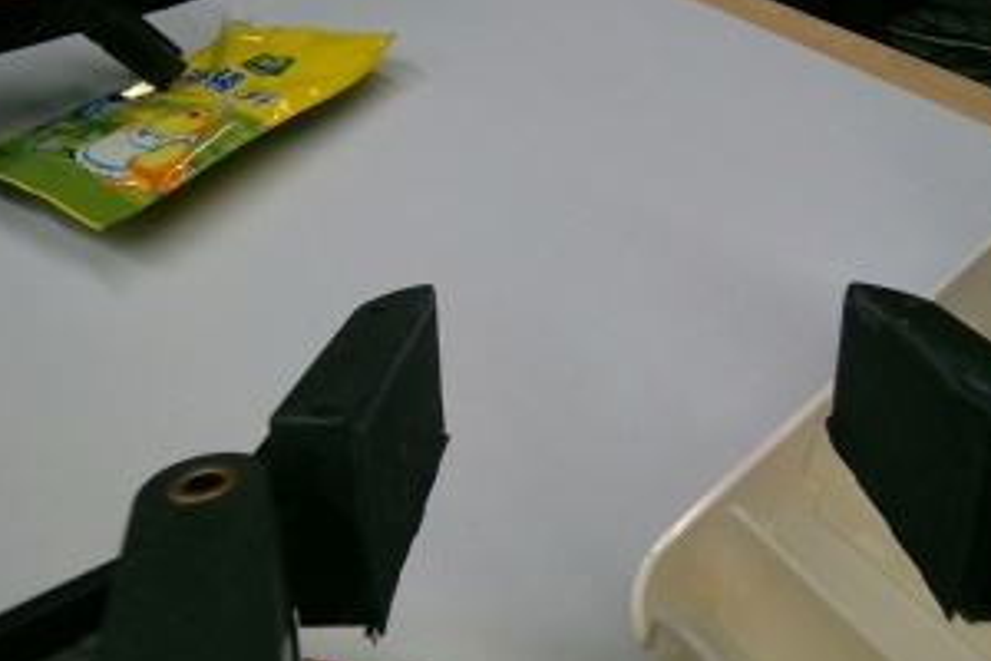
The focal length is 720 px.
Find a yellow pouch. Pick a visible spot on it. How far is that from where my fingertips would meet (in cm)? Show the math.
Where the fingertips would meet: pixel (633, 326), depth ≈ 11.2 cm
Yellow pouch: pixel (113, 153), depth ≈ 35.7 cm
Forward = object depth − fingertip depth = 35.7 − 11.2 = 24.5 cm
Right of the fingertips ≈ -24.0 cm
Down from the fingertips ≈ -7.2 cm
Total distance = √(forward² + right² + down²) = √(24.5² + (-24.0)² + (-7.2)²) = 35.0 cm
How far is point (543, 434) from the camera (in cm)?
26.6
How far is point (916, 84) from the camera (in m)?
0.45
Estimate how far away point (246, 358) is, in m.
0.29
